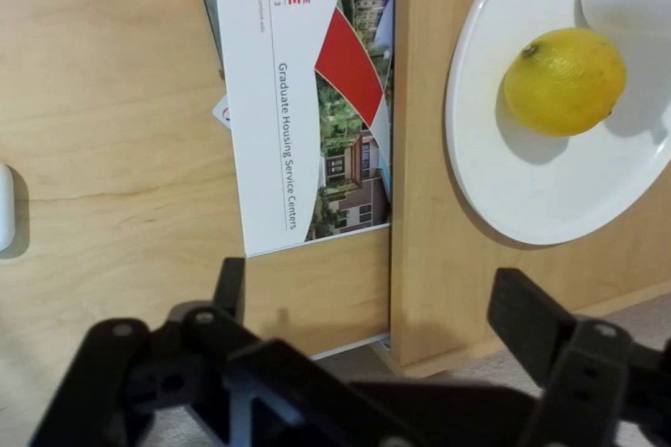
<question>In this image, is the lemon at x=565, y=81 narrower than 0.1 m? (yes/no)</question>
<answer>yes</answer>
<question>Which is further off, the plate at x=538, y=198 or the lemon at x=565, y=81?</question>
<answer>I think the plate.</answer>
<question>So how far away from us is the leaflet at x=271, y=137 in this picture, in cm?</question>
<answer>Roughly 33.1 cm.</answer>
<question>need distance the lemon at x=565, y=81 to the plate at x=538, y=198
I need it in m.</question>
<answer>Approximately 0.122 m.</answer>
